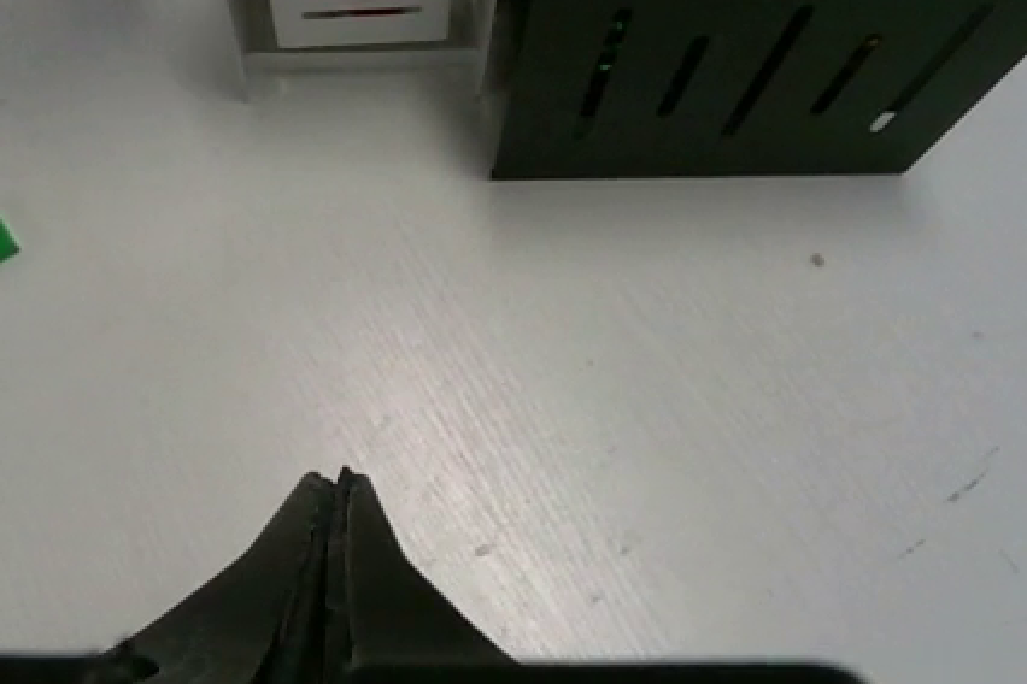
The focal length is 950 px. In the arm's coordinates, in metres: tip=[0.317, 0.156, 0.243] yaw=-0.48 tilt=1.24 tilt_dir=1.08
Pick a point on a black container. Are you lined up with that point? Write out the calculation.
Black container: pixel (705, 27)
Going straight down, the gripper lands at: (342, 639)
Offset right in the image ≈ 0.123 m
Offset up in the image ≈ 0.196 m
Image right, in the arm's axes = (cos(yaw), sin(yaw)) = (cos(-0.48), sin(-0.48)) = (0.887, -0.462)
Image up, in the arm's axes = (-sin(yaw), cos(yaw)) = (0.462, 0.887)
Move = offset right * image right + offset up * image up = 0.123 * (0.887, -0.462) + 0.196 * (0.462, 0.887) = (0.200, 0.117) m
Target = tip + move = (0.317, 0.156) + (0.200, 0.117) = (0.517, 0.273) m
Length of the move = sqrt(0.200^2 + 0.117^2) = 0.232 m
Lined up (within 0.02 m)? 0.232 >= 0.02, so no
